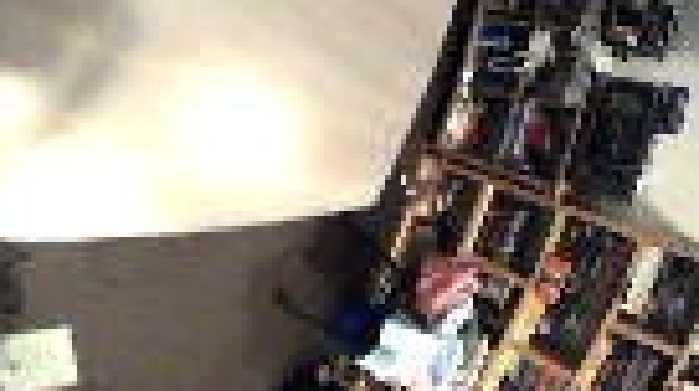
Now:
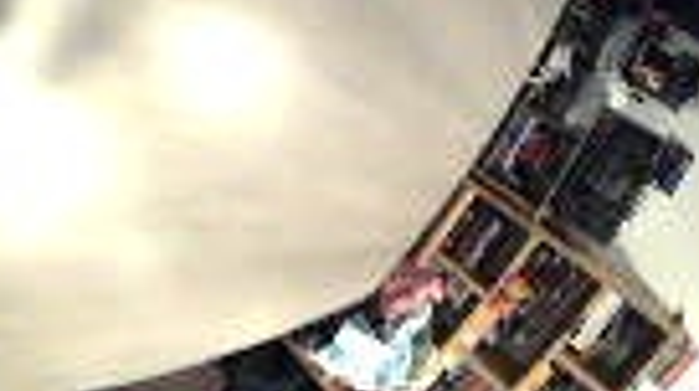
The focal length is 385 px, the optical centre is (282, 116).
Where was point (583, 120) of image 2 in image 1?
[577, 92]
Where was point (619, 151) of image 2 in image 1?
[618, 111]
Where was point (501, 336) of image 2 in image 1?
[553, 323]
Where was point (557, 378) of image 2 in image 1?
[620, 347]
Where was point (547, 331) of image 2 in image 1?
[597, 304]
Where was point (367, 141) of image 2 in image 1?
[313, 21]
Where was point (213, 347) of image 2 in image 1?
[231, 209]
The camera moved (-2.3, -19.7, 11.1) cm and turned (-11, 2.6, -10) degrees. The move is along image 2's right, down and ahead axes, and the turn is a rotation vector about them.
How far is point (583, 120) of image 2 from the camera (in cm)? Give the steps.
Match in image 1: (577, 92)
Lens distortion: too large to triangulate
Depth ≈ 166.2 cm
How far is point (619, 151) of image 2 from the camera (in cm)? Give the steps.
Match in image 1: (618, 111)
Lens distortion: too large to triangulate
Depth ≈ 140.8 cm
